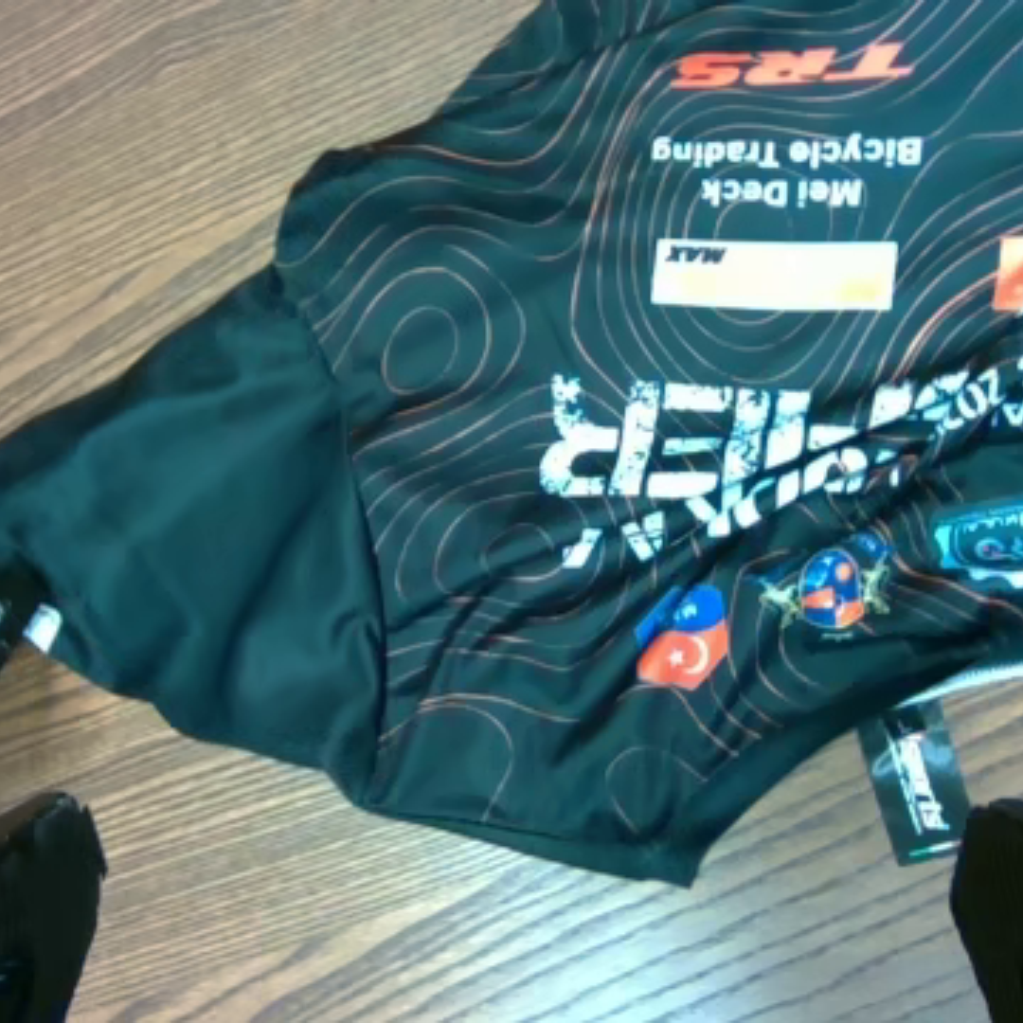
Query: How far back from the lens is the small white label near (714, 274)? I need it in cm.
Result: 35 cm
Query: The small black label near (916, 771) width? I need it in cm.
Result: 3 cm
Query: Figure out the length of the small black label near (916, 771). I need it in cm.
Result: 5 cm
